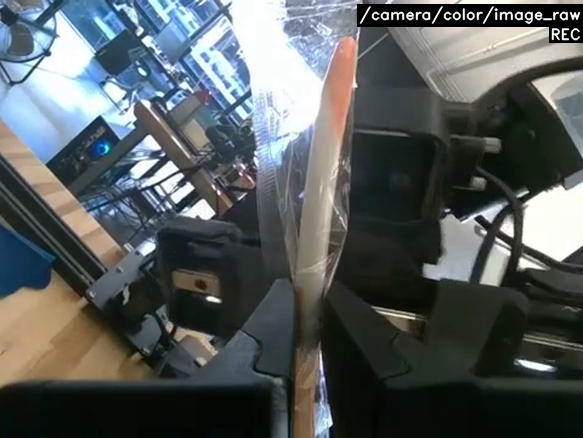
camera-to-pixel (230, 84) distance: 3.92m
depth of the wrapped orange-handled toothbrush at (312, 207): 0.10m
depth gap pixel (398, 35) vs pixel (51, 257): 3.75m
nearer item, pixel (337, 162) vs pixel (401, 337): pixel (401, 337)
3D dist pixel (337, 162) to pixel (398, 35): 4.73m
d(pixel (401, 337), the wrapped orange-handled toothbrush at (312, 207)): 0.04m
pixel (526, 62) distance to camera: 3.20m
